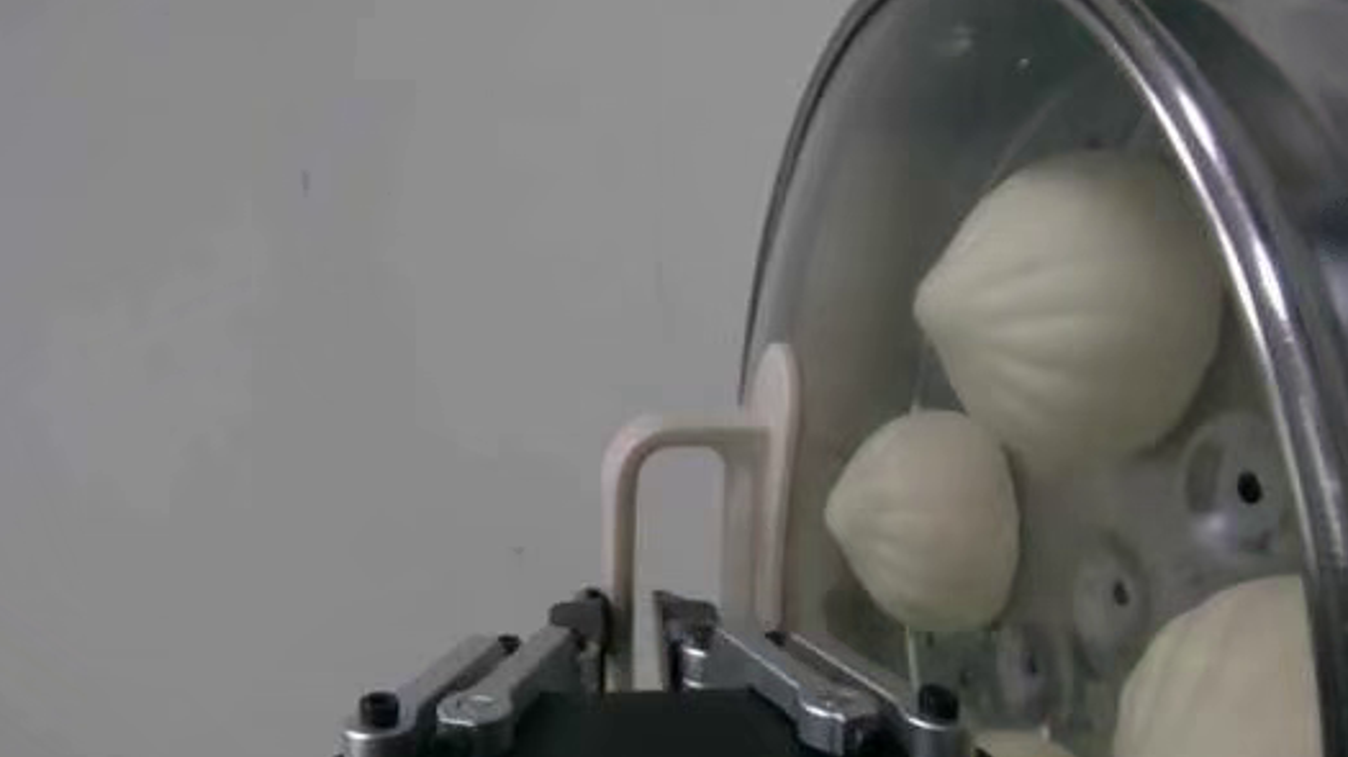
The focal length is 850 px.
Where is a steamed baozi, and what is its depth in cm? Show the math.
Location: (920, 504)
Edge pixels: (879, 428), (990, 619)
Apparent span = sqrt((990 - 879)^2 + (619 - 428)^2) = 221 px
True span ≈ 7.2 cm
Distance from the camera = focal length * true span / apparent span = 850 * 7.2 / 221 = 27.7 cm
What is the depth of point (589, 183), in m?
0.514
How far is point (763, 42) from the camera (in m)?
0.509
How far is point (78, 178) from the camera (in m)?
0.508
